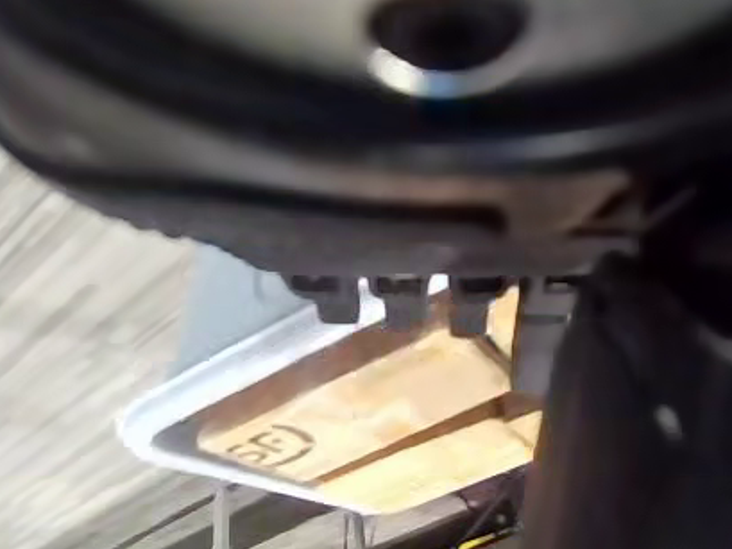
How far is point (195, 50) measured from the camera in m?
0.055

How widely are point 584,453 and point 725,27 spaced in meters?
0.039

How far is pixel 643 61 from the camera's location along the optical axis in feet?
0.153

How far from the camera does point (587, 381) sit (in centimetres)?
5.0

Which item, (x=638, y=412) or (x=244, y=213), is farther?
(x=244, y=213)

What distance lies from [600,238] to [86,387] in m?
1.700

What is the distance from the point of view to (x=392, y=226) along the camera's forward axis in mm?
65

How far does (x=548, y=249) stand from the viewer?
6.5 cm

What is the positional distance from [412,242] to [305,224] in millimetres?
13

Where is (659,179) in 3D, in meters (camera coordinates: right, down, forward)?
(0.028, -0.009, 0.050)

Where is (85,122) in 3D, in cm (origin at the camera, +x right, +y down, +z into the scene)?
(-2.6, -1.4, 5.8)

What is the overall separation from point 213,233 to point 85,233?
3.714 feet

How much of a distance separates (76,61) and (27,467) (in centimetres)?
221.4

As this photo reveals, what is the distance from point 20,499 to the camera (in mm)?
2060

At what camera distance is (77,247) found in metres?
1.113

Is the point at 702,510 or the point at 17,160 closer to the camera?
the point at 702,510

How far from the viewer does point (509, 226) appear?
0.063 meters

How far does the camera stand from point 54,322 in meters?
1.295

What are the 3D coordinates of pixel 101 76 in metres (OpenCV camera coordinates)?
(-0.023, -0.017, 0.055)
